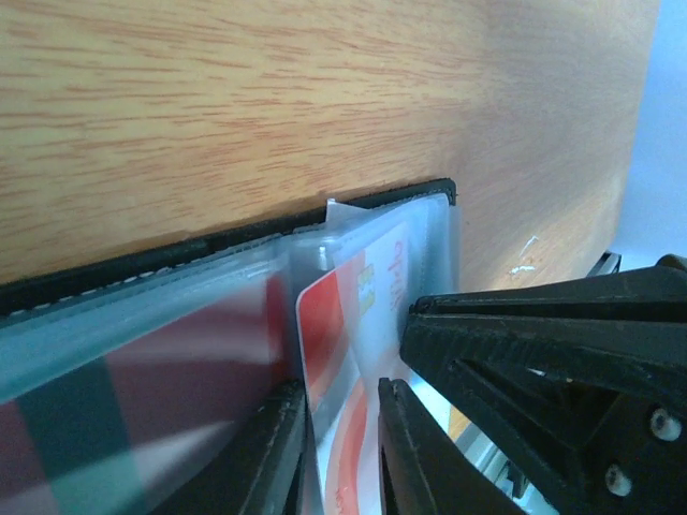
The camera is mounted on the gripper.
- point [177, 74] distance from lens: 71 mm
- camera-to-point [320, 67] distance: 96 mm
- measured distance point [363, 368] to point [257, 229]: 47 mm
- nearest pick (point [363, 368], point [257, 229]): point [257, 229]
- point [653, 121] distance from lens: 495 mm
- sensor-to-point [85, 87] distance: 61 mm
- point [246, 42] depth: 80 mm
